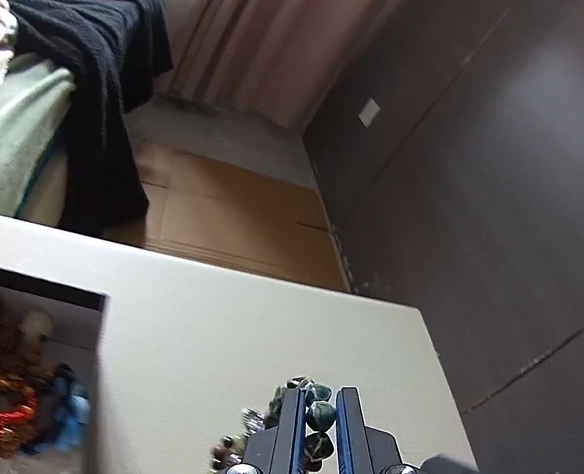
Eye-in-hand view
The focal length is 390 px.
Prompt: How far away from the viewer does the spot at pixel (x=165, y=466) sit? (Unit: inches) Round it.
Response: Roughly 7 inches

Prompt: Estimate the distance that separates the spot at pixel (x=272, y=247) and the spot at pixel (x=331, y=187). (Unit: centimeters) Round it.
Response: Roughly 40 centimeters

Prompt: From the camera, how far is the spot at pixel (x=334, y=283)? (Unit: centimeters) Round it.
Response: Roughly 112 centimeters

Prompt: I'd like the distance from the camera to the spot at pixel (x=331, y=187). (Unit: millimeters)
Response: Roughly 1392 millimeters

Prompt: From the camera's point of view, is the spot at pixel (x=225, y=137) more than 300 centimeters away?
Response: No

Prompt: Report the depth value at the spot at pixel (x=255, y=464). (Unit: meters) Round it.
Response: Roughly 0.08 meters

